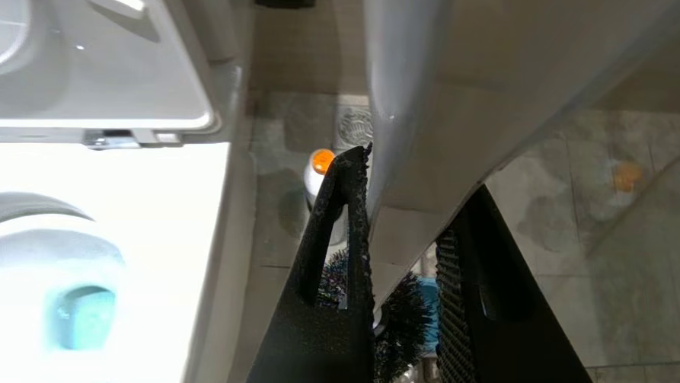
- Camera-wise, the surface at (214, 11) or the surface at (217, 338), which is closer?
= surface at (214, 11)
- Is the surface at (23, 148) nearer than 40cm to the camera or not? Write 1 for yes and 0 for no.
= 0
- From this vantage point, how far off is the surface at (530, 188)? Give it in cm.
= 91.0
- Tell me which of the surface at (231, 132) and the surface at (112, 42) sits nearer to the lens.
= surface at (112, 42)
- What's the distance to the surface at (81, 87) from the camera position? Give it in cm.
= 42.0
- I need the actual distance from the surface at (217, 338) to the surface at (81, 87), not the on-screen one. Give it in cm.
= 27.2
